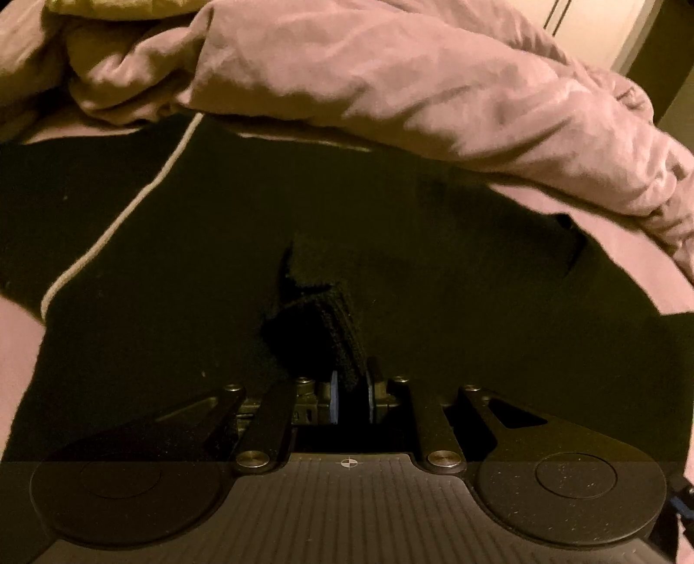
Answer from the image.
From the camera, how far is the small round crosshair symbol seen at (348, 462)?
(1) 0.223 m (2) 0.062 m (3) 0.118 m
2
whats closer to the camera the rumpled pink duvet seen at (369, 78) or the black garment seen at (208, 243)
(1) the rumpled pink duvet (2) the black garment
2
From this vantage point, how far off is the spot at pixel (462, 326)?
(1) 0.070 m (2) 0.116 m (3) 0.192 m
3
Distance of the spot at pixel (217, 370) from the lens?
(1) 0.239 m (2) 0.153 m
2
How much distance separates the camera from the spot at pixel (547, 59)?
(1) 0.419 m (2) 0.864 m (3) 0.203 m
1
Any idea how far the spot at pixel (613, 238) is from the rumpled pink duvet seen at (369, 78)?
(1) 0.740 m (2) 0.344 m
2
